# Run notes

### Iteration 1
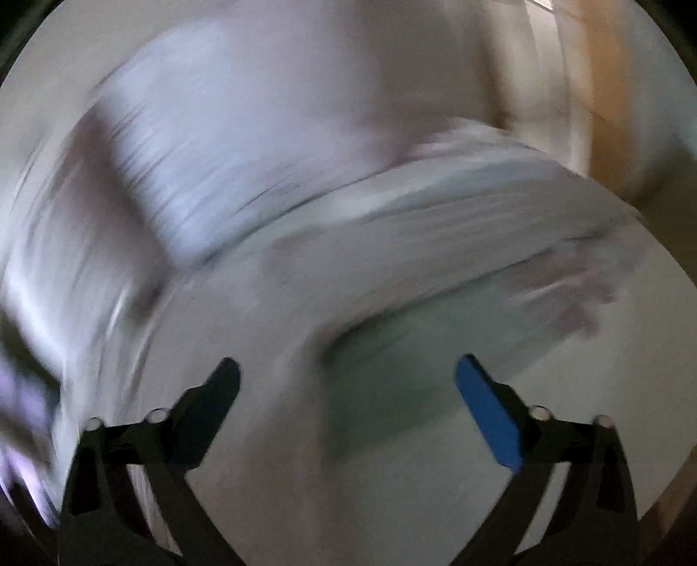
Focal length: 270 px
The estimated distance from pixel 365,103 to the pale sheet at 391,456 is 0.363 meters.

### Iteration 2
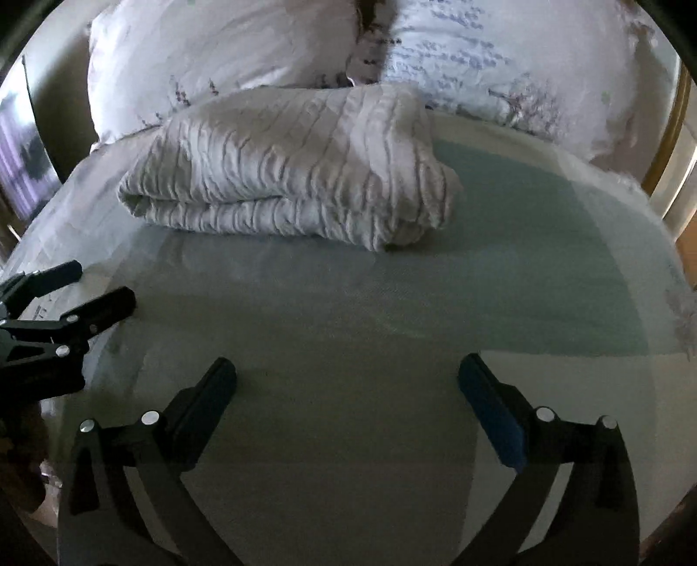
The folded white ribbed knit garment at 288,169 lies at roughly 0.121 meters from the camera.
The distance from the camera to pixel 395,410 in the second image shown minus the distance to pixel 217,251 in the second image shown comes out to -0.049 meters.
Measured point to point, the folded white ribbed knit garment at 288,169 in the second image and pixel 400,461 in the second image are 0.139 meters apart.
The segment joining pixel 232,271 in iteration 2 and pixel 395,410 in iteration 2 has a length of 0.110 meters.
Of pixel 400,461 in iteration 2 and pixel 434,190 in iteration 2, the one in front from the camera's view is pixel 400,461 in iteration 2.
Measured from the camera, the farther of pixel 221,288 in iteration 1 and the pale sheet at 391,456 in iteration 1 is pixel 221,288 in iteration 1.
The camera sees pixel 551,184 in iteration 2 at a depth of 0.193 meters.
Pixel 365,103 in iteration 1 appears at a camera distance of 0.281 meters.
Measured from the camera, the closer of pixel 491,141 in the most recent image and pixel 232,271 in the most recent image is pixel 232,271 in the most recent image.
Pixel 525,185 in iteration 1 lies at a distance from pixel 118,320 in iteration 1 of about 0.617 meters.
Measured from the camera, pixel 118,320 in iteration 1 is 0.328 meters away.
